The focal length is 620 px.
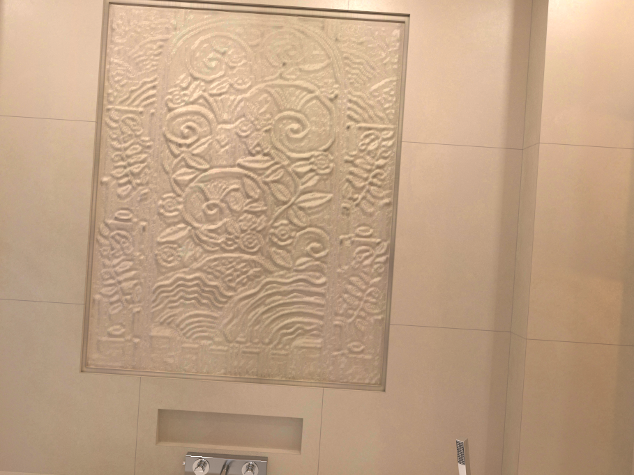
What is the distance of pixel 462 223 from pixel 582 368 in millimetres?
610

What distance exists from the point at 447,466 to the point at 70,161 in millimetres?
1693

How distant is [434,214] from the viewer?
2.16 m

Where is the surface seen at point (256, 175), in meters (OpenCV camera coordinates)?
(-0.21, -0.22, 2.19)

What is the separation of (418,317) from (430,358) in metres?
0.15

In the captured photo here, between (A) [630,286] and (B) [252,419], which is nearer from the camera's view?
(A) [630,286]

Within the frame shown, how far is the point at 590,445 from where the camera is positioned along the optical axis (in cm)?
202

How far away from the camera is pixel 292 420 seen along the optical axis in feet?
7.21

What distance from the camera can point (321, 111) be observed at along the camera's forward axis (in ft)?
7.17

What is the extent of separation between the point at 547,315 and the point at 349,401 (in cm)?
72

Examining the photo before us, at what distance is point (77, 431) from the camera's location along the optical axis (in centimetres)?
214

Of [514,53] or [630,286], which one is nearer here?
[630,286]

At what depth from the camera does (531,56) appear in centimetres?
215

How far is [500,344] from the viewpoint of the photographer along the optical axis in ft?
7.12

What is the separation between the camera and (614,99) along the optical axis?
202 cm

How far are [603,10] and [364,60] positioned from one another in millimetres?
787

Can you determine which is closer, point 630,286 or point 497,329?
point 630,286

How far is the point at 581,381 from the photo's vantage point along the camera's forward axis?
79.6 inches

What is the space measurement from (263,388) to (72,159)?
104 centimetres

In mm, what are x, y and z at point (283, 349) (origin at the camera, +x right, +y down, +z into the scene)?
(-119, 398, 2184)

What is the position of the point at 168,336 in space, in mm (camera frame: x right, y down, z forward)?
(-525, 349, 2175)
